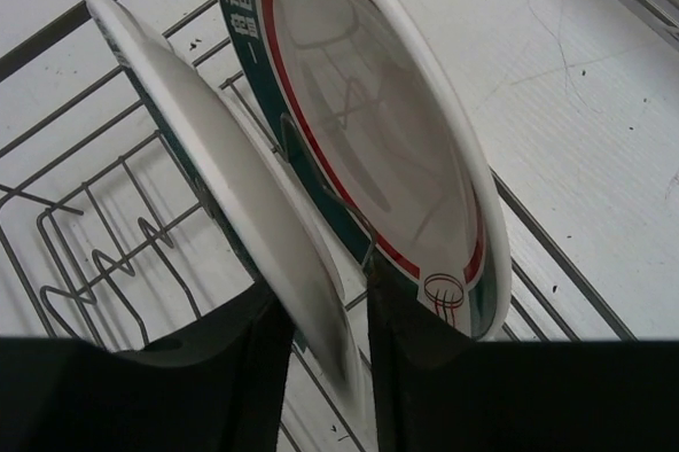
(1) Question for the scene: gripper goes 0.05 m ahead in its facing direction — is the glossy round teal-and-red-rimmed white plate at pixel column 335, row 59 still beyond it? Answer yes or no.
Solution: Yes.
